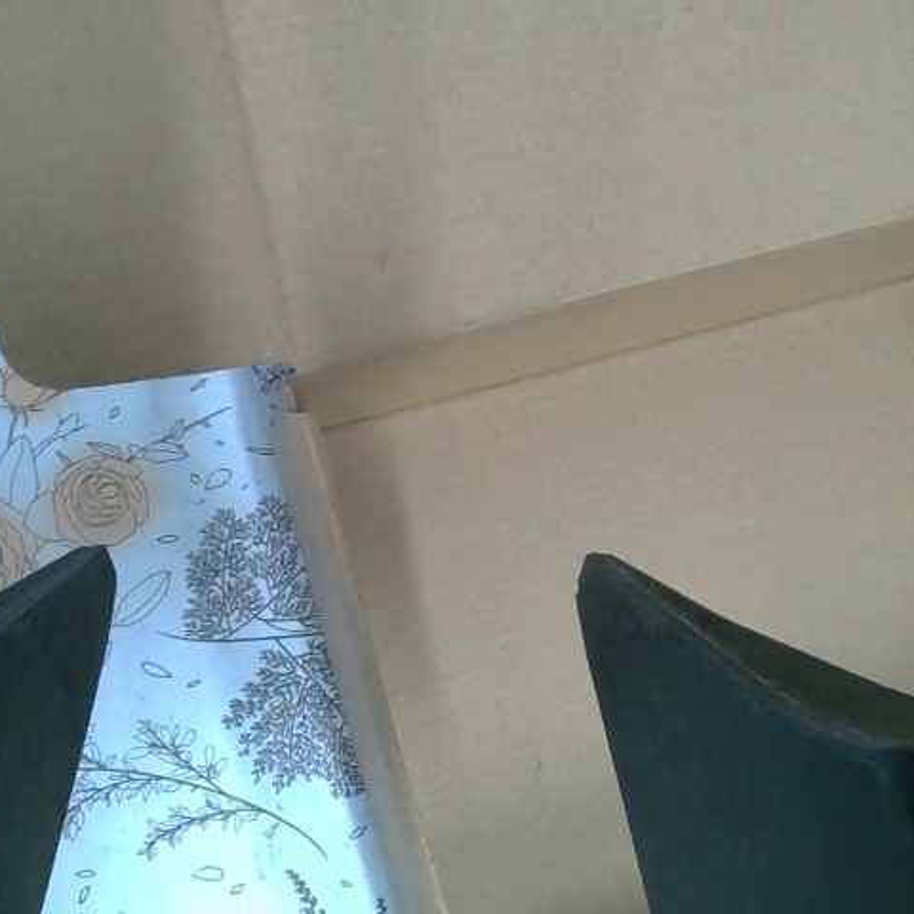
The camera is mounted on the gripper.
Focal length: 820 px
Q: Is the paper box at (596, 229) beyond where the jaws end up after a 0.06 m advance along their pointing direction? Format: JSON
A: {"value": true}
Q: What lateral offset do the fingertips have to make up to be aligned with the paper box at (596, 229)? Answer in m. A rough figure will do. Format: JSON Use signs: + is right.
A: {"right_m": 0.06}
